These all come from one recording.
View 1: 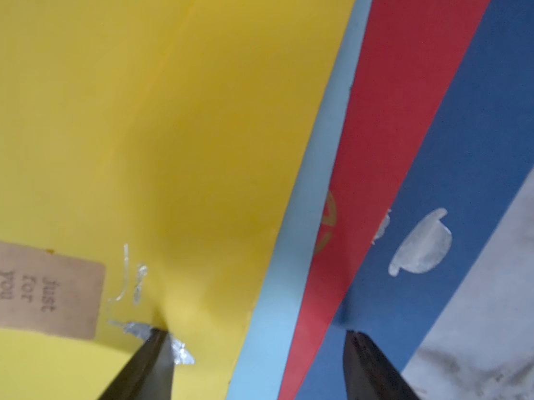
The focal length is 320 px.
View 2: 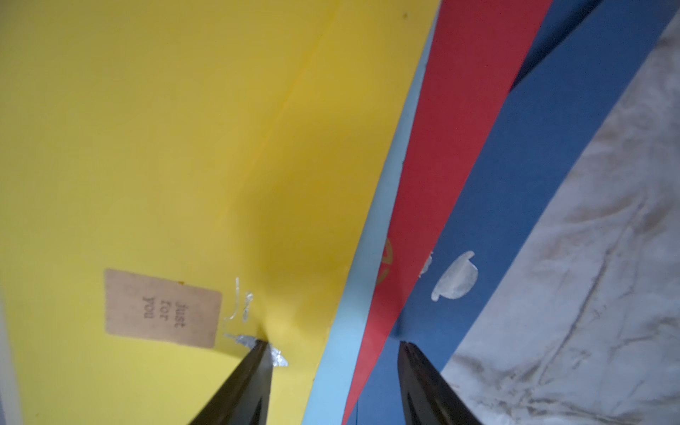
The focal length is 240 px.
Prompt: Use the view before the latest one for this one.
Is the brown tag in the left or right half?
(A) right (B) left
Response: (B)

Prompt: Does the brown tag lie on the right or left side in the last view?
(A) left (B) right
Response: (A)

